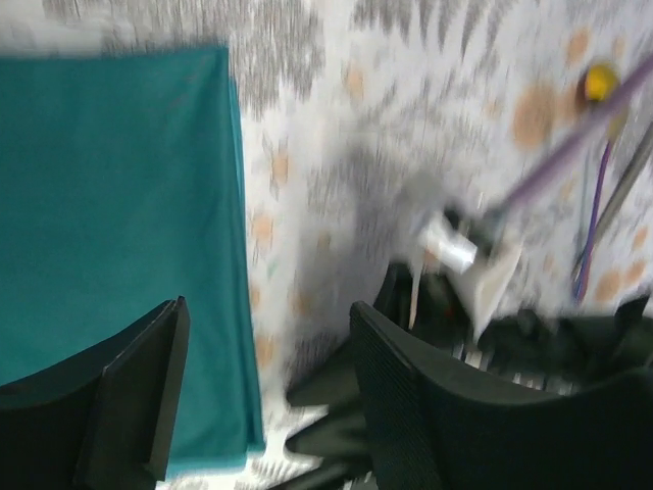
Query: Fingertips to the teal cloth near (40, 174): how far?
Result: about 12.0 cm
